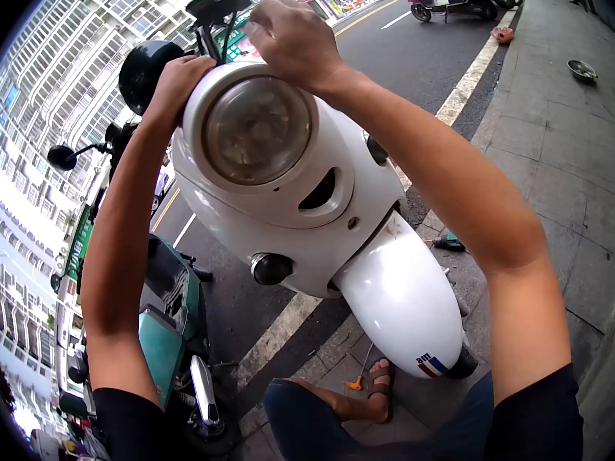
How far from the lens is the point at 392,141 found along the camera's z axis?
186 millimetres

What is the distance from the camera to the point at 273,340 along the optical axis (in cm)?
109.5

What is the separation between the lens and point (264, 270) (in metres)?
0.390

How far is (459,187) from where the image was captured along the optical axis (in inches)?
6.15

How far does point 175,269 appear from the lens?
136.4 cm

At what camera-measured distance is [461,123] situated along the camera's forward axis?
1.016 m

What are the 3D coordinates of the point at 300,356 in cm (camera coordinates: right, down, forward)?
(-4.1, 56.8, 96.4)

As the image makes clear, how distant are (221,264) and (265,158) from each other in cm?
167.4

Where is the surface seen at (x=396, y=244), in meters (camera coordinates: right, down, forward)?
(0.157, 0.026, 0.400)

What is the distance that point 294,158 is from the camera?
11.36 inches

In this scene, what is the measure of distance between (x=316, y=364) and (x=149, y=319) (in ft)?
2.546

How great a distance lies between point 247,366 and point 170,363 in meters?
0.483

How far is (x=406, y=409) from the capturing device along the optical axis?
58.9 cm

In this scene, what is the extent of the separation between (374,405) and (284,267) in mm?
531

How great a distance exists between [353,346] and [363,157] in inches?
30.62

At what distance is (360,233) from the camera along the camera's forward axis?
0.378 m

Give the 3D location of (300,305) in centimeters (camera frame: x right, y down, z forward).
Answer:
(-3.7, 36.6, 111.1)
